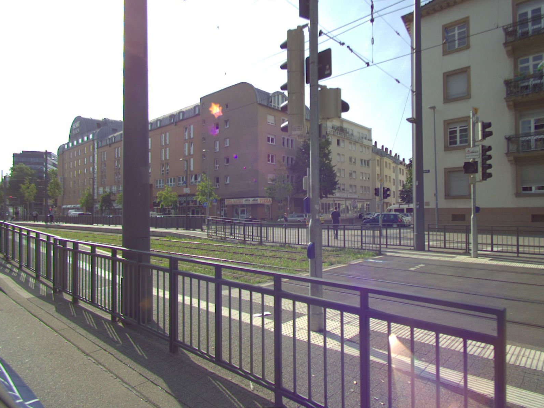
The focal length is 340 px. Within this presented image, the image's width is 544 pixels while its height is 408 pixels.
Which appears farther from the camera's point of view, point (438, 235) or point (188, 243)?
point (188, 243)

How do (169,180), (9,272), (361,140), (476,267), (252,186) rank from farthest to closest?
(361,140), (169,180), (252,186), (476,267), (9,272)

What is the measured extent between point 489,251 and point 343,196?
53.3 metres

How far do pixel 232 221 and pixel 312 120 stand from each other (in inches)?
620

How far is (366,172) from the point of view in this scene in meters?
71.9

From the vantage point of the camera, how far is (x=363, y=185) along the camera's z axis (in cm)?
7103

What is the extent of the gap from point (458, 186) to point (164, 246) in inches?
738

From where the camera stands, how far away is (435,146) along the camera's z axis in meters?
22.9

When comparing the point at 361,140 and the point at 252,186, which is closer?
the point at 252,186

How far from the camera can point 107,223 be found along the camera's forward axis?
31.3m

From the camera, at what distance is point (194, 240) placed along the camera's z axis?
17.8 metres

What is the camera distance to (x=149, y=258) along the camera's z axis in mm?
11170

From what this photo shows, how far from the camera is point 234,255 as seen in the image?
38.8ft

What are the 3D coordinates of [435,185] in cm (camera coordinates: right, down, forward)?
(1113, -120, 2310)

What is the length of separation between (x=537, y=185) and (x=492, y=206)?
2483 mm

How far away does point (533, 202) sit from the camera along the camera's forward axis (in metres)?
19.5

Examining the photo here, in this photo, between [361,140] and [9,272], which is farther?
[361,140]

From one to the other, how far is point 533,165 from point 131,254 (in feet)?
71.9

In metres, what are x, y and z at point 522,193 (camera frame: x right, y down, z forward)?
(14.67, -0.59, 19.78)

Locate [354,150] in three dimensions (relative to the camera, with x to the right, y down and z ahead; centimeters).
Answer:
(1665, -1043, 6838)

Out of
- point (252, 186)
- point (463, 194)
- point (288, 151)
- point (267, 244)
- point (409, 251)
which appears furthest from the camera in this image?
point (288, 151)

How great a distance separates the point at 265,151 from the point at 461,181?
2887 centimetres

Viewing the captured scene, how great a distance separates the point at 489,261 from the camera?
30.4ft
